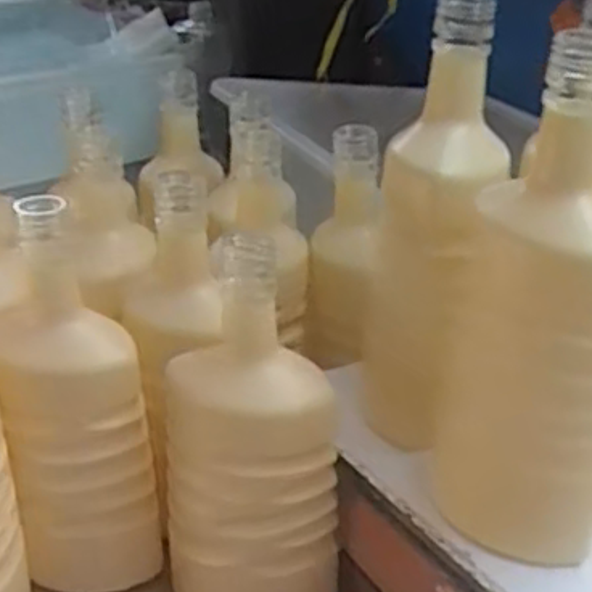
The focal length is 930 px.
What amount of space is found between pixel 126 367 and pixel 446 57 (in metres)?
0.253

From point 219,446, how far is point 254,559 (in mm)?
79

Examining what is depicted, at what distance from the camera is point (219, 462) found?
0.532m

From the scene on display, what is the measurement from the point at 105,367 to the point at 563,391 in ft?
0.843

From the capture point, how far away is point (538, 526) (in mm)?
538

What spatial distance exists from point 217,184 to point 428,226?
29.2 cm

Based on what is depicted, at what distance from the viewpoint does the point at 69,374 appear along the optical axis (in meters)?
0.535

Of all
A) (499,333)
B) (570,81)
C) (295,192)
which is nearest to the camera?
(570,81)

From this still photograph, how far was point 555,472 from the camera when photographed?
0.464m

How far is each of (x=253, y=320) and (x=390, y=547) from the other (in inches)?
6.06

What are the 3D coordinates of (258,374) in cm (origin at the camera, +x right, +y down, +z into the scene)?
(-2.0, 4.3, 51.7)

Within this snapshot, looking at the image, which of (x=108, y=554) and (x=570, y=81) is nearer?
(x=570, y=81)

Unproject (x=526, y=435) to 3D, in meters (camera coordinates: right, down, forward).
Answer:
(0.117, 0.070, 0.459)

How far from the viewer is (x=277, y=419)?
0.507 m

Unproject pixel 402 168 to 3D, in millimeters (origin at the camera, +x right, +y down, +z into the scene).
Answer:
(63, -75, 540)

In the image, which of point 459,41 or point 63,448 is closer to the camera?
point 459,41

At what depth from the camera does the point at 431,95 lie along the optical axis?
524mm

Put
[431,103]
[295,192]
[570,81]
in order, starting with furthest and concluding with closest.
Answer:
[295,192] > [431,103] > [570,81]

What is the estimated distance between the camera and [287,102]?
1.079 metres

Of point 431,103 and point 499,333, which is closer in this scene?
point 499,333

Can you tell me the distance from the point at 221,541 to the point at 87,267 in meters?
0.212

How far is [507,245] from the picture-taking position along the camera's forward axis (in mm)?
455

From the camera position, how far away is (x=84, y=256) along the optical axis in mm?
647
